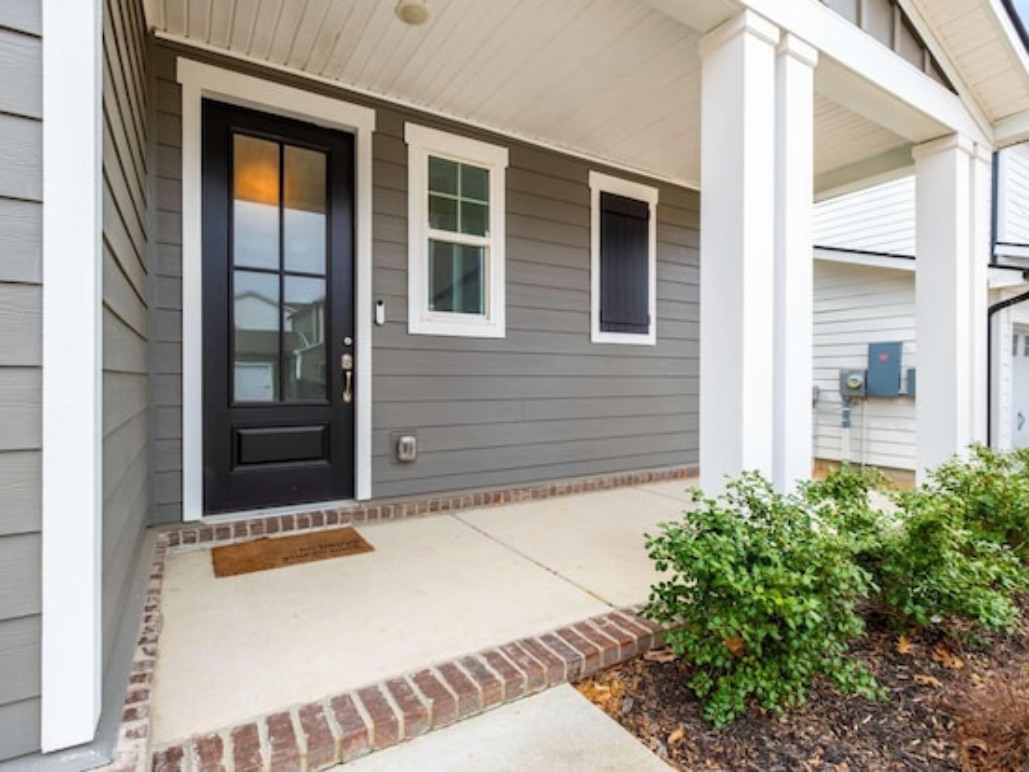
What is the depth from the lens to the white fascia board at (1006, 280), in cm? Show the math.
Edge pixels: (987, 283), (1026, 281)
Physical size across the line of sight ≈ 38.1 cm
Size in the image = √((1026 - 987)² + (283 - 281)²) = 39 px
Focal length ≈ 510 px
Distance = focal length × physical size / size in the image = 510 × 38.1 / 39 = 498.2 cm
